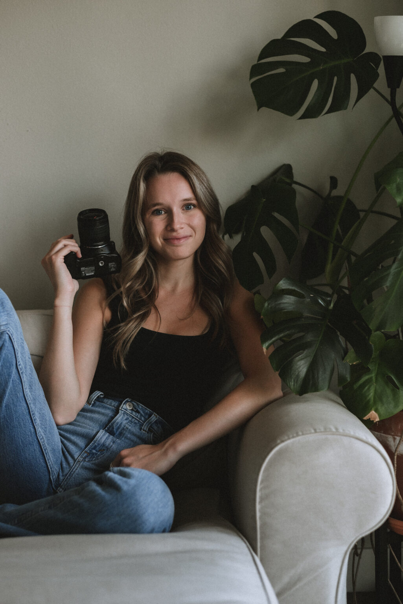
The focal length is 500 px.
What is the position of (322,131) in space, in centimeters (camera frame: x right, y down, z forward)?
(39, -55, 161)

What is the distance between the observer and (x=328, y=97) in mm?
1360

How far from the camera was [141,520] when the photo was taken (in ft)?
2.95

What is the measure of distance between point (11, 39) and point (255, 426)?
4.49ft

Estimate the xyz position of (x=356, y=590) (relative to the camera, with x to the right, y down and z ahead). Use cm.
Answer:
(52, 97, 167)

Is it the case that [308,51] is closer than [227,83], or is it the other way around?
[308,51]

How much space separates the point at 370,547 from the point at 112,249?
1303 mm

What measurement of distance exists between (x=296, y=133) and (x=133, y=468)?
1.17m

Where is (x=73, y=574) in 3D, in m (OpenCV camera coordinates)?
(-0.19, 0.40, 0.73)

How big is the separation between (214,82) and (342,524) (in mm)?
1299

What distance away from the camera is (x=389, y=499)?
36.8 inches

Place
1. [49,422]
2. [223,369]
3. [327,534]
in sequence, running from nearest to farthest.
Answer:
[327,534] → [49,422] → [223,369]

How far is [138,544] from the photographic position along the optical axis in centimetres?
82

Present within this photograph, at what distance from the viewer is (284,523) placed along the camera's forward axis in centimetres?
94

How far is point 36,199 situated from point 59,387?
0.73 metres

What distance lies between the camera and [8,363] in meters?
1.03

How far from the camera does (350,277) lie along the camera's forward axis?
3.65 ft

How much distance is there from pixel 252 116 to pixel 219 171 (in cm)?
20

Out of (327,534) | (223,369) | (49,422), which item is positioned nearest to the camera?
(327,534)

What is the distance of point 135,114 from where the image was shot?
5.22ft

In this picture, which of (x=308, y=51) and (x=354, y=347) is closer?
(x=354, y=347)

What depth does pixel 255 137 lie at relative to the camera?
63.4 inches

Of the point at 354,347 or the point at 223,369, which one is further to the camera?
the point at 223,369
